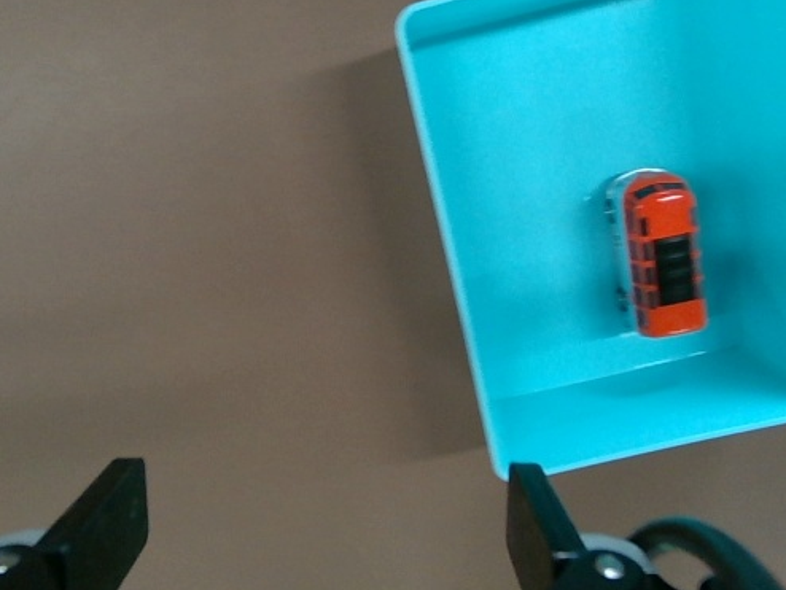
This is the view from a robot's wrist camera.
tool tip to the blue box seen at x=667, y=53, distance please 42.4 centimeters
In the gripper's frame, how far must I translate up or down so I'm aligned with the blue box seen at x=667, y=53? 17.1 centimeters up
